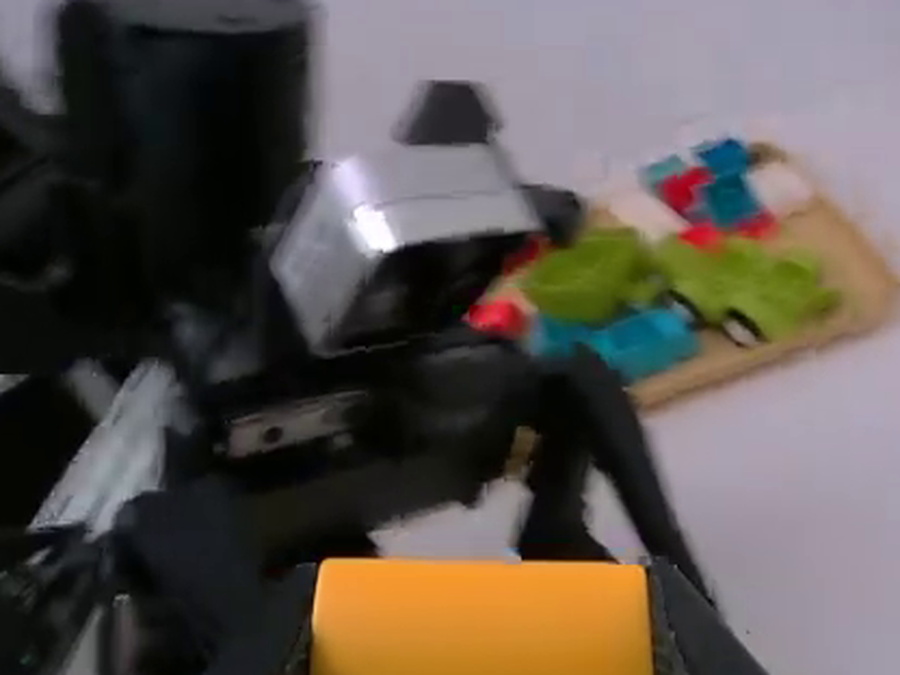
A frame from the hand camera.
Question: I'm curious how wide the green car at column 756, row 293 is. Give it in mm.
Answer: Approximately 87 millimetres

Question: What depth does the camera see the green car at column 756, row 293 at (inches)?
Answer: Approximately 18.0 inches

